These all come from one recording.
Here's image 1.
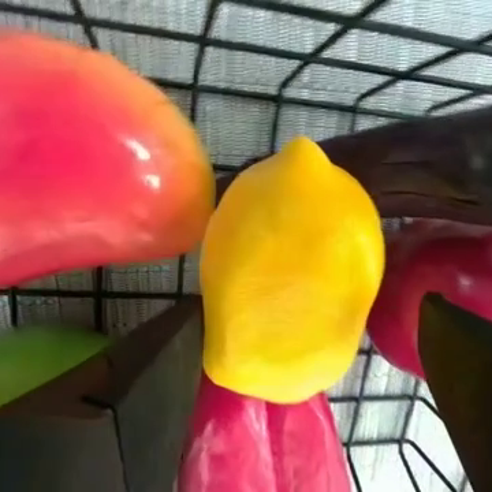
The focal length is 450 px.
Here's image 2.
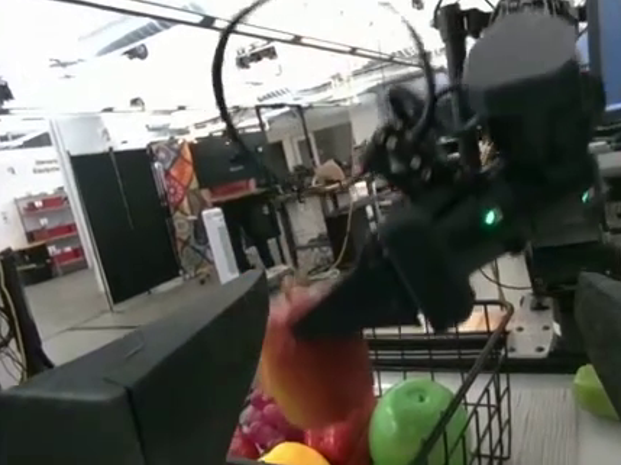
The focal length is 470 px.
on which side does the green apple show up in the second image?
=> Right
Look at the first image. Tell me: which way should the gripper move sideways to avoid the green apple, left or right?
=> Right
